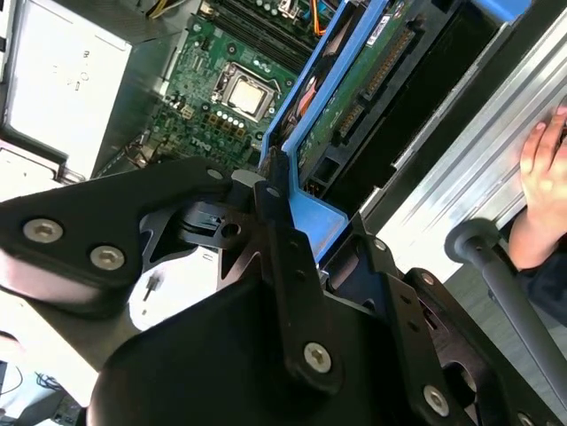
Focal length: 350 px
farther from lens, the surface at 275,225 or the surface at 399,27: The surface at 399,27
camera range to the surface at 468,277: 1.699 meters
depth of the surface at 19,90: 0.280 meters
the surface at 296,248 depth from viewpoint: 0.090 meters
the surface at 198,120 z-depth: 0.434 meters
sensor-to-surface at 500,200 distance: 0.511 meters
